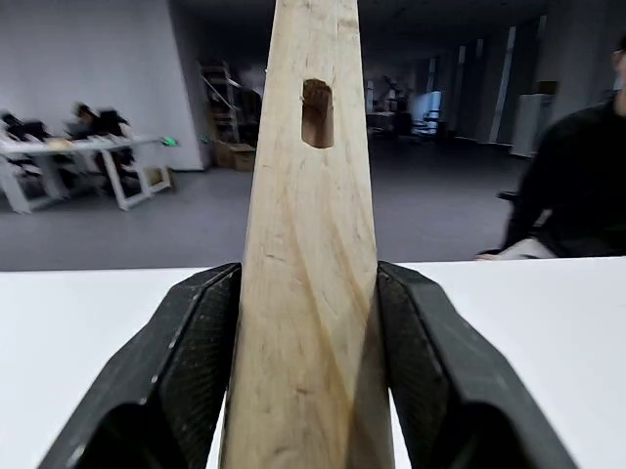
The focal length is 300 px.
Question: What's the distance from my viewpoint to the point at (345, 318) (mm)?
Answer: 77

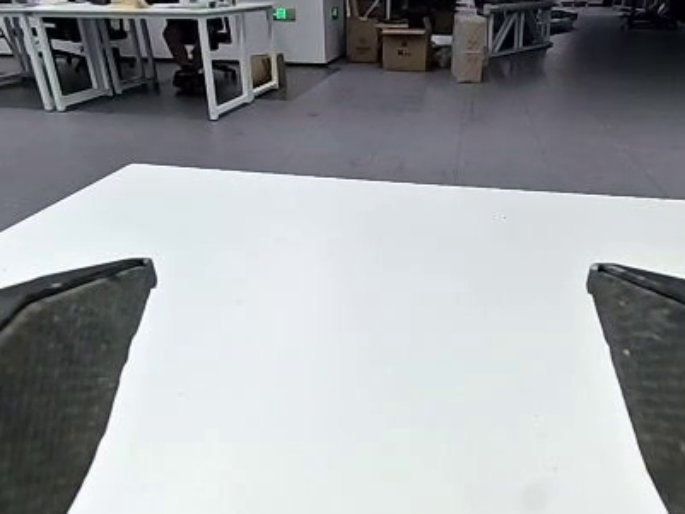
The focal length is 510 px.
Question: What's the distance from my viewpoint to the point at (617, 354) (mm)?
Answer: 83

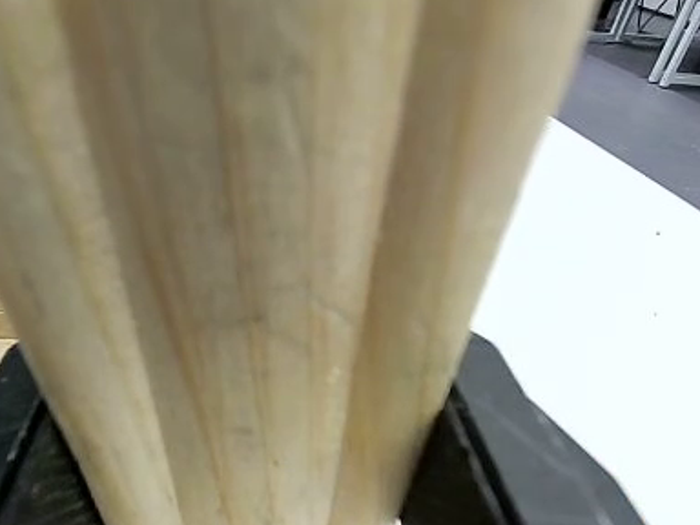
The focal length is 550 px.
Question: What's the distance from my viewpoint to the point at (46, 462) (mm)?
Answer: 55

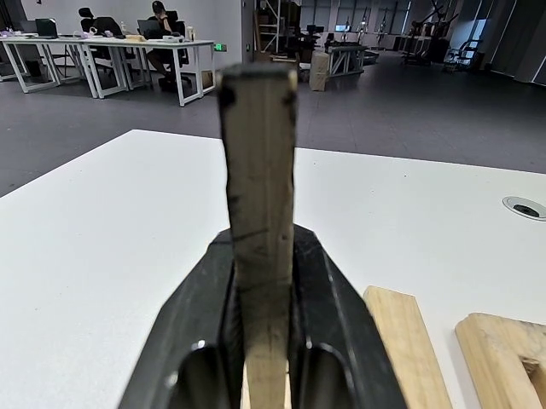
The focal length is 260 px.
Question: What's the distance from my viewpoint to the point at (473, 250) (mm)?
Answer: 290

